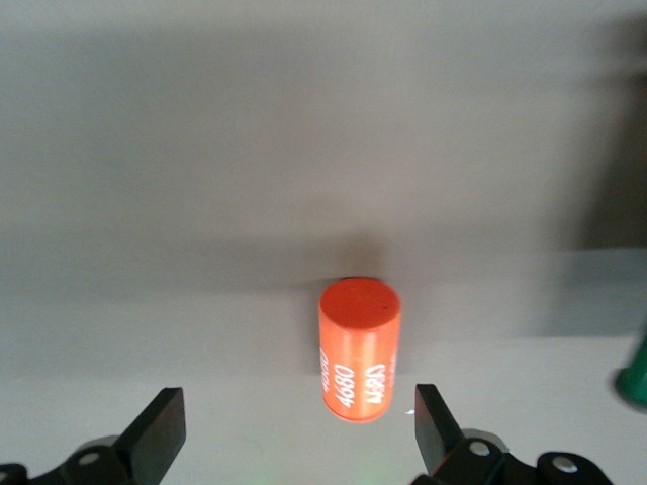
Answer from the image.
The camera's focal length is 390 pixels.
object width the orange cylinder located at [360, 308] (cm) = 4
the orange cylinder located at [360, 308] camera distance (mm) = 218
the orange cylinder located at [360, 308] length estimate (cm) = 9
